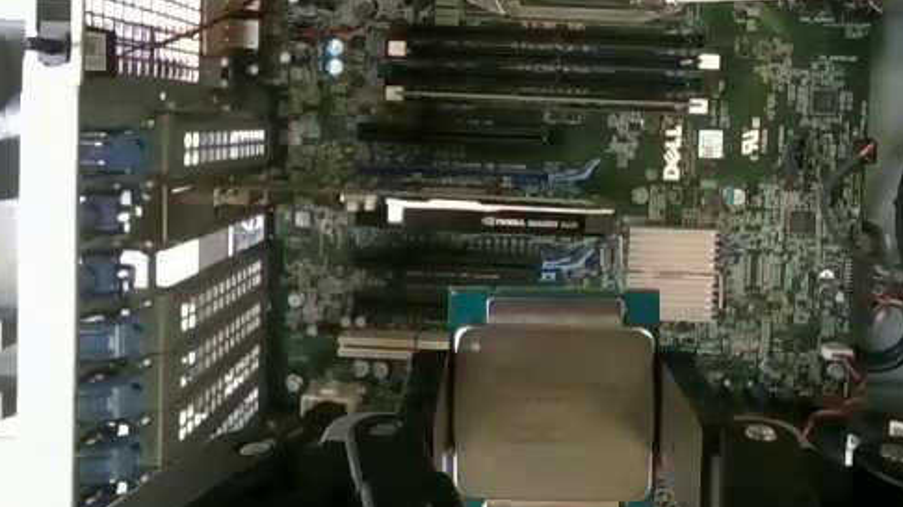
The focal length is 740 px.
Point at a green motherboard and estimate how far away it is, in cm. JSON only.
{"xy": [573, 41], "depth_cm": 34.7}
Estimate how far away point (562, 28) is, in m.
0.349
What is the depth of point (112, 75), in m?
0.230
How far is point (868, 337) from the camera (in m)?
0.356
